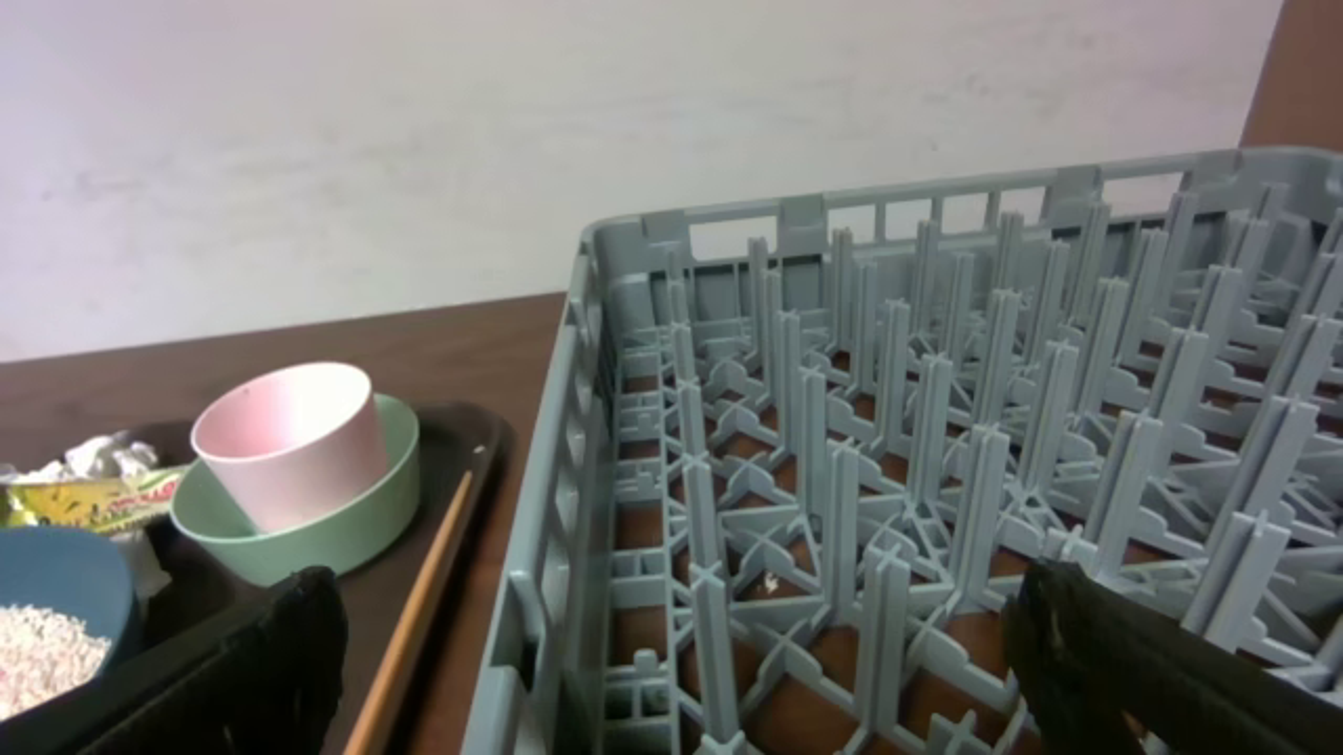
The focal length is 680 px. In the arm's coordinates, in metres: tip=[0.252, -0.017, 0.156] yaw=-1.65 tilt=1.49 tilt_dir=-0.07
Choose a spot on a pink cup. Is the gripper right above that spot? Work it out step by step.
Pink cup: at (315, 441)
Where the gripper would land: below the picture
Gap right in the picture ≈ -0.159 m
Gap up in the picture ≈ 0.171 m
Picture right, in the arm's axes = (cos(yaw), sin(yaw)) = (cos(-1.65), sin(-1.65)) = (-0.079, -0.997)
Picture up, in the arm's axes = (-sin(yaw), cos(yaw)) = (0.997, -0.079)
Move = gap right · picture right + gap up · picture up = -0.159 · (-0.079, -0.997) + 0.171 · (0.997, -0.079) = (0.183, 0.145) m
New position = tip + move = (0.252, -0.017) + (0.183, 0.145) = (0.435, 0.128) m
Length of the move = √(0.183² + 0.145²) = 0.233 m
Lined up (within 0.02 m)? 0.233 ≥ 0.02, so no
